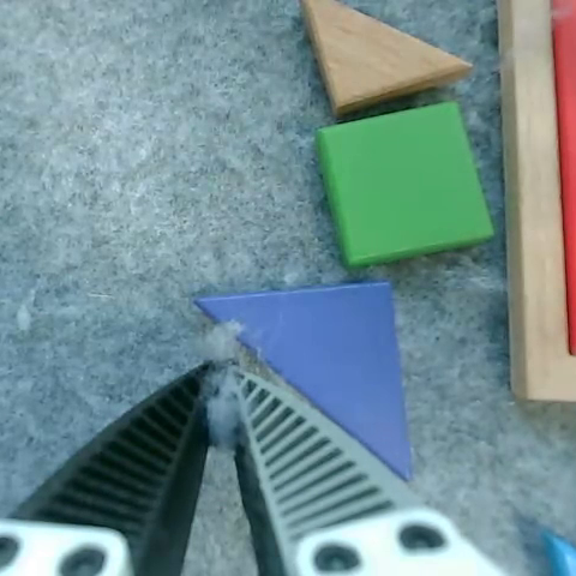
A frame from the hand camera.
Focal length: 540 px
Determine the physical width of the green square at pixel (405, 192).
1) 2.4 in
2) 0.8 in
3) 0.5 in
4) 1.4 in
4)

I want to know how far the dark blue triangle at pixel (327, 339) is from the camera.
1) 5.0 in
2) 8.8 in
1)

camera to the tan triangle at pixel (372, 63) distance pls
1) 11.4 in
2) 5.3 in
2)

